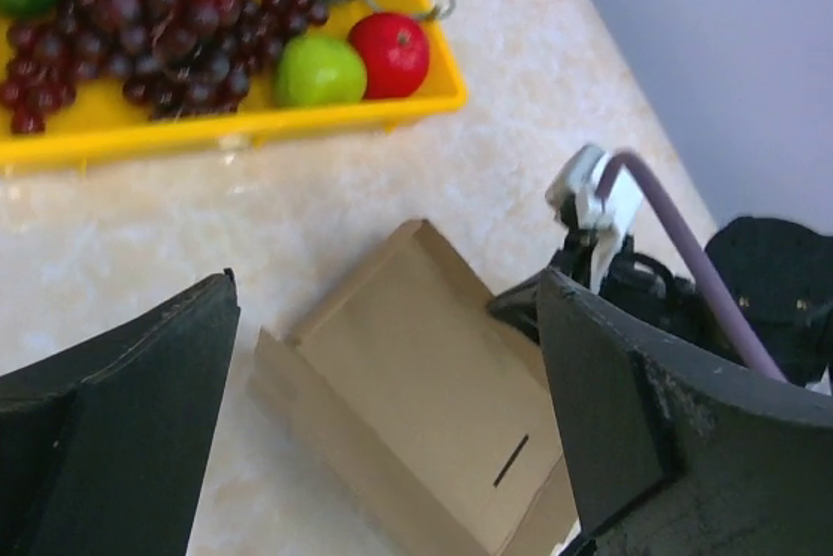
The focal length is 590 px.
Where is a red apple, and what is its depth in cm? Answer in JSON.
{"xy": [391, 42], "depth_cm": 47.4}
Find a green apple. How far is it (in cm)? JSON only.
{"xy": [321, 72], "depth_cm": 43.5}
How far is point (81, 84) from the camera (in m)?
0.402
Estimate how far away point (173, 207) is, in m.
0.413
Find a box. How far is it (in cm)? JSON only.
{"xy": [418, 393], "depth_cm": 45.7}
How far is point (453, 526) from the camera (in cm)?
42.9
